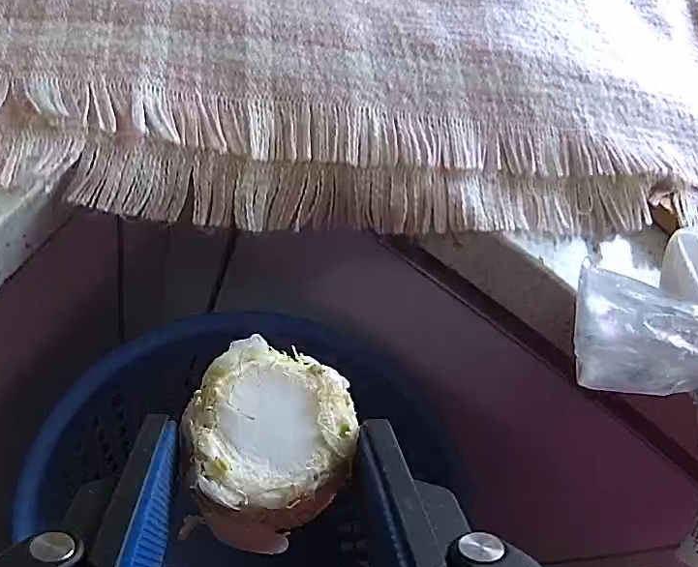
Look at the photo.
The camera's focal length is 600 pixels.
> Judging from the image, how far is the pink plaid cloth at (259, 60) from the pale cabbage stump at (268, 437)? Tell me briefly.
Roughly 15.6 centimetres in a straight line.
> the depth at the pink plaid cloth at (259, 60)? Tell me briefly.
21.7 centimetres or so.
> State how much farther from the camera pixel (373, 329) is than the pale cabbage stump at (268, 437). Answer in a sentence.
My estimate is 24.2 centimetres.
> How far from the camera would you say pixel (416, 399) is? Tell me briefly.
Estimated at 35.7 centimetres.
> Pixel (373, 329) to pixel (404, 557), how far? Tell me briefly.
Approximately 27.5 centimetres.
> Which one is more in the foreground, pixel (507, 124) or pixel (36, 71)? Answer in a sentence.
The closer one is pixel (36, 71).
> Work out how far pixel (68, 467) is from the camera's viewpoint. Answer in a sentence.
It's about 29.6 centimetres away.
